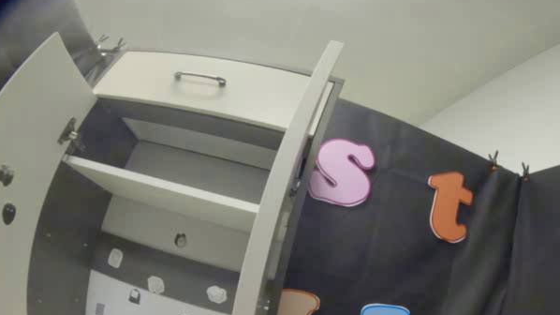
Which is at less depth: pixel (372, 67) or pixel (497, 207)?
Looks like pixel (497, 207).
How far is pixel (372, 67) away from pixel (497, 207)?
Somewhere around 134.5 centimetres.
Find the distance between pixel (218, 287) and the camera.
The camera is 72.6 centimetres from pixel (218, 287).
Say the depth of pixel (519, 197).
Its depth is about 87.4 centimetres.
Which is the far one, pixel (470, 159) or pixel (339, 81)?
That's pixel (470, 159).
